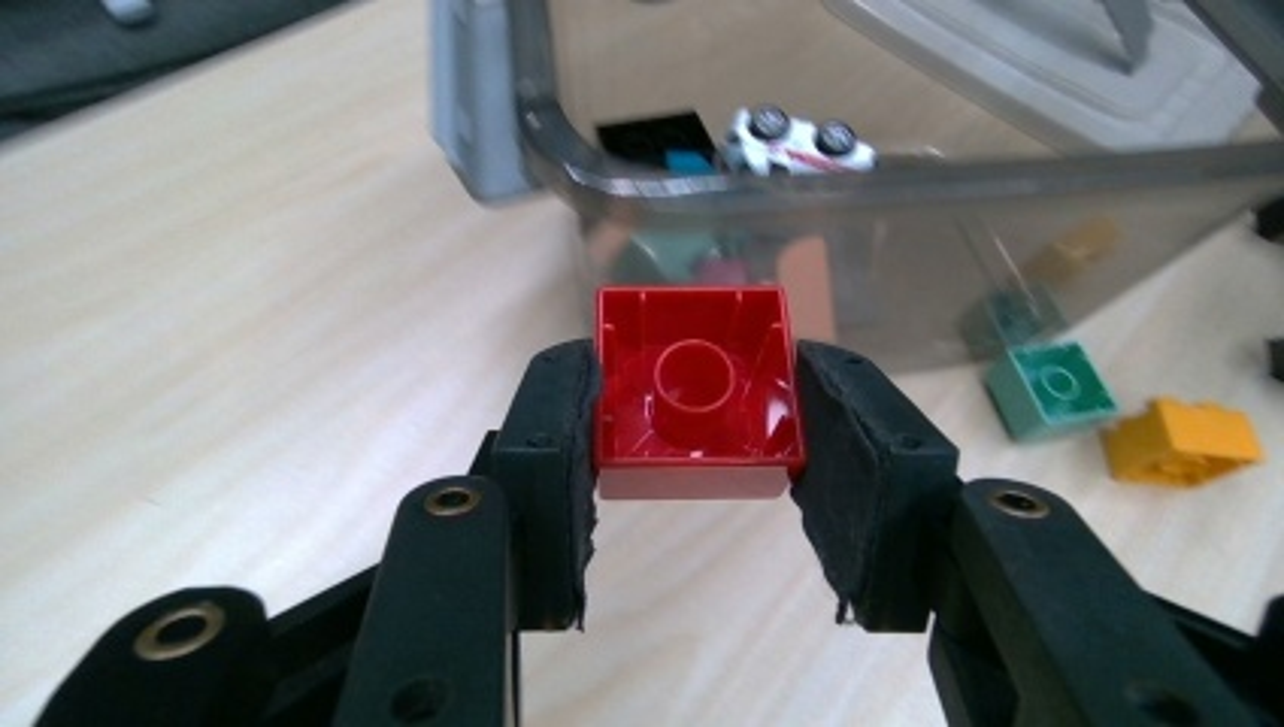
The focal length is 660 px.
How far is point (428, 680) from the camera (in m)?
0.048
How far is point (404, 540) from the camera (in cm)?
6.4
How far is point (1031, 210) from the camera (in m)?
0.151
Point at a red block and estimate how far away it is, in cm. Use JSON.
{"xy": [676, 443], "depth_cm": 9.8}
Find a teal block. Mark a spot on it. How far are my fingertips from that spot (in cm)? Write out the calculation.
Where the fingertips would meet: at (697, 407), depth ≈ 11.4 cm
Teal block: at (1049, 392), depth ≈ 24.8 cm
Forward = object depth - fingertip depth = 24.8 - 11.4 = 13.4 cm
Right of the fingertips ≈ 14.5 cm
Down from the fingertips ≈ 0.3 cm
Total distance = √(forward² + right² + down²) = √(13.4² + 14.5² + 0.3²) = 19.7 cm
